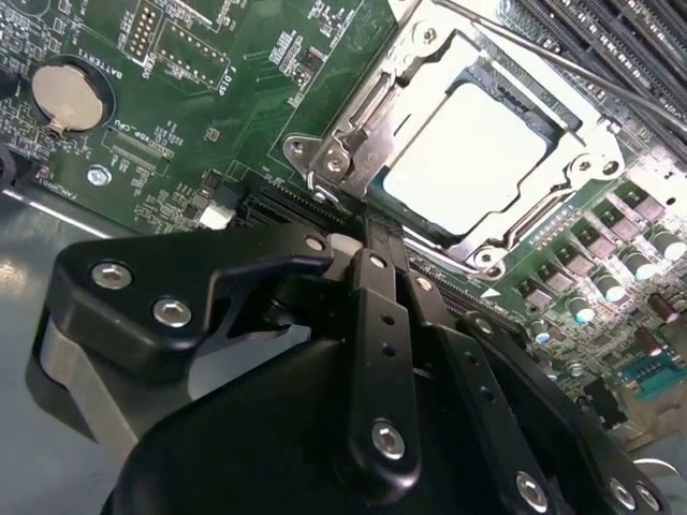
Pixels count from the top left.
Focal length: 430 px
Question: What depth does the camera see the cpu at (465, 160) at?
(A) 14.0 cm
(B) 24.2 cm
Answer: (A) 14.0 cm

Question: Say how far the cpu at (465, 160) is from the spot at (550, 288).
(A) 7.7 cm
(B) 11.4 cm
Answer: (A) 7.7 cm

Question: Checking: how far is the motherboard socket at (354, 133) from the spot at (180, 25)?
(A) 6.0 cm
(B) 8.7 cm
Answer: (A) 6.0 cm

Question: Which is the more distant of the spot at (254, 280) and the spot at (32, 235)?
(A) the spot at (32, 235)
(B) the spot at (254, 280)
Answer: (A) the spot at (32, 235)

Question: Tell me the distance from the viewpoint to the motherboard socket at (354, 133).
(A) 29.6 cm
(B) 43.5 cm
(C) 20.1 cm
(D) 13.7 cm
Answer: (D) 13.7 cm

Question: the depth at the spot at (316, 203)?
(A) 8.8 cm
(B) 15.8 cm
Answer: (B) 15.8 cm

Question: Work out whether the spot at (180, 25) or the spot at (550, 288) is the more distant one.
(A) the spot at (180, 25)
(B) the spot at (550, 288)
Answer: (B) the spot at (550, 288)

Question: Under 8 cm from the camera, the spot at (662, 26)?
(A) No
(B) Yes
Answer: (A) No

